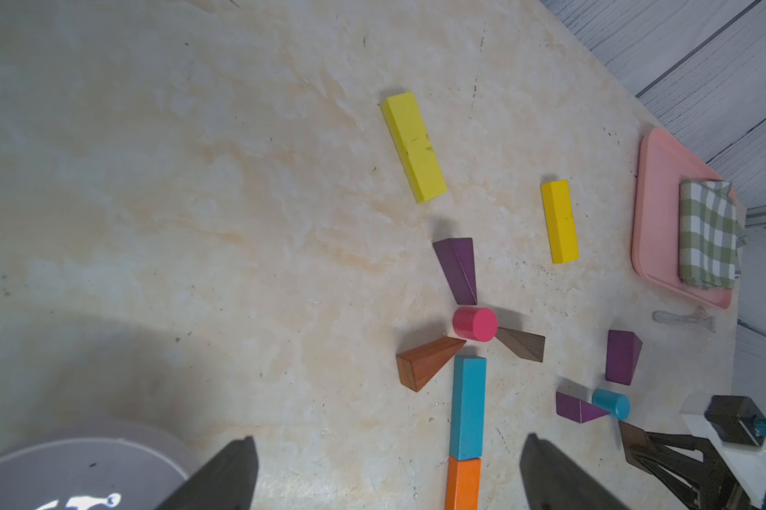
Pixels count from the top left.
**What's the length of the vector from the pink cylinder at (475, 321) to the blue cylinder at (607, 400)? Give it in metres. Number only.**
0.237

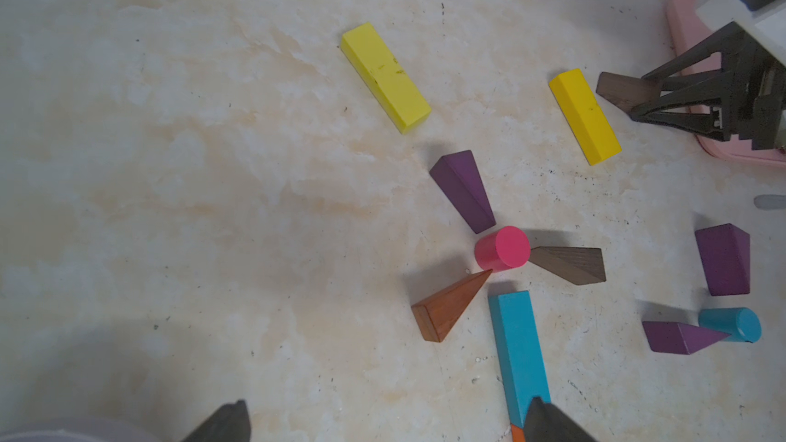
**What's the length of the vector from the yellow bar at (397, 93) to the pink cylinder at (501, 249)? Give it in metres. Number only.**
0.142

